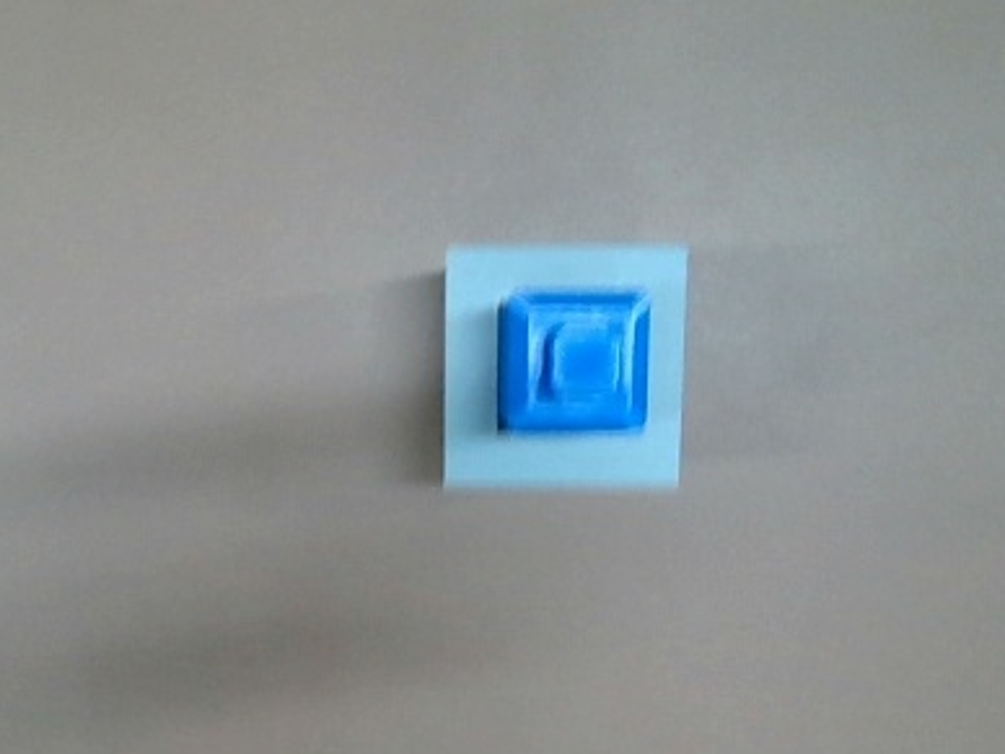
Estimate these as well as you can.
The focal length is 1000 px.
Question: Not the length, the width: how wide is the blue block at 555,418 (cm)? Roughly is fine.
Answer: Around 9 cm

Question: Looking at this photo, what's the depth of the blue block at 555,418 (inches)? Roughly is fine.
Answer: Around 14 in

